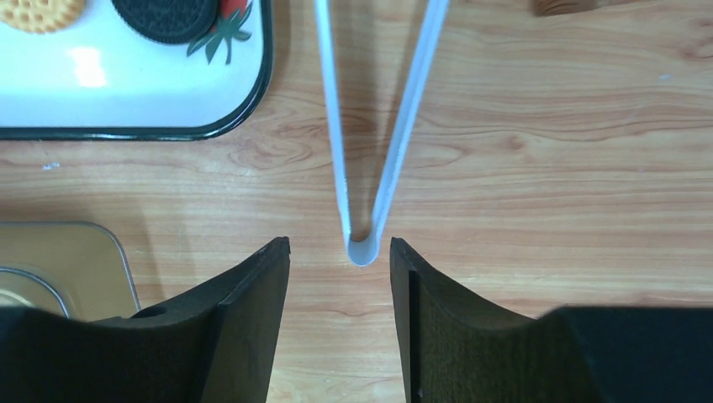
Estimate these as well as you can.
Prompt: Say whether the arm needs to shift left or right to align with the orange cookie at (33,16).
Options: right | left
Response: left

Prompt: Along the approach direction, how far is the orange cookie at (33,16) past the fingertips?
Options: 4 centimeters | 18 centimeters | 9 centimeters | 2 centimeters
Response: 9 centimeters

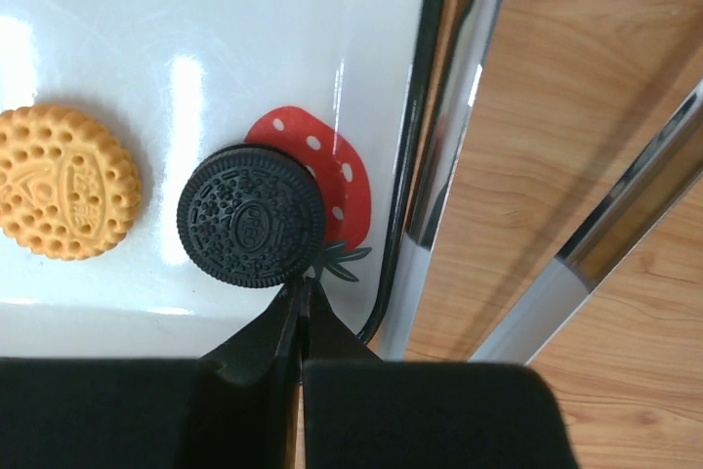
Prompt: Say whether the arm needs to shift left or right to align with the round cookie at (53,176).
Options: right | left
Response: left

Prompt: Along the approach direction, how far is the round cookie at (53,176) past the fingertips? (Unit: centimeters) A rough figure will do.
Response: 1 centimeter

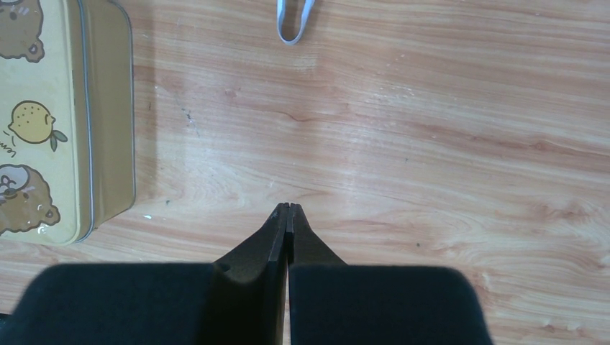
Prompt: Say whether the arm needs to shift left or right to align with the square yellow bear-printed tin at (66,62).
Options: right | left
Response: left

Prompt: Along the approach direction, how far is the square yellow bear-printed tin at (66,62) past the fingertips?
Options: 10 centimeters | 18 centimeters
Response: 10 centimeters

